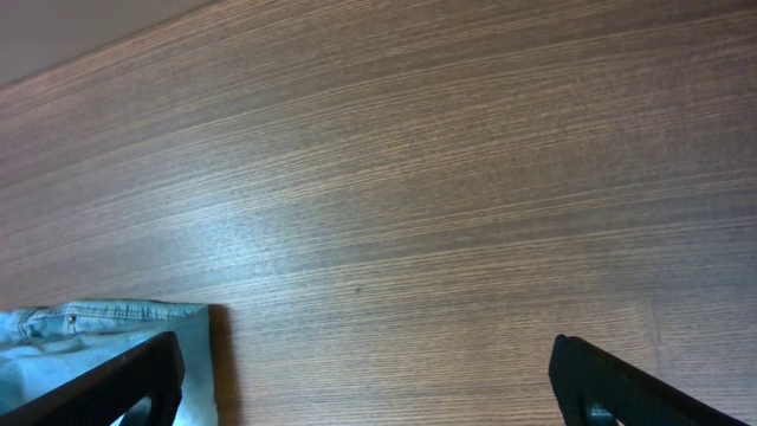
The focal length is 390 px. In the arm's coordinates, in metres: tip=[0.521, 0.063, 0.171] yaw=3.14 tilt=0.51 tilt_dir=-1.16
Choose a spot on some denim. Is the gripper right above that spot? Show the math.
Denim: pixel (62, 339)
Going straight down, the gripper lands at: (432, 271)
Offset right in the image ≈ -0.327 m
Offset up in the image ≈ -0.069 m
Image right, in the arm's axes = (cos(yaw), sin(yaw)) = (cos(3.14), sin(3.14)) = (-1.000, 0.002)
Image up, in the arm's axes = (-sin(yaw), cos(yaw)) = (-0.002, -1.000)
Move = offset right × image right + offset up × image up = -0.327 × (-1.000, 0.002) + (-0.069) × (-0.002, -1.000) = (0.327, 0.068) m
Goal = tip + move = (0.521, 0.063) + (0.327, 0.068) = (0.848, 0.131) m
Distance to move = √(0.327² + 0.068²) = 0.334 m
Lined up (within 0.02 m)? 0.334 ≥ 0.02, so no
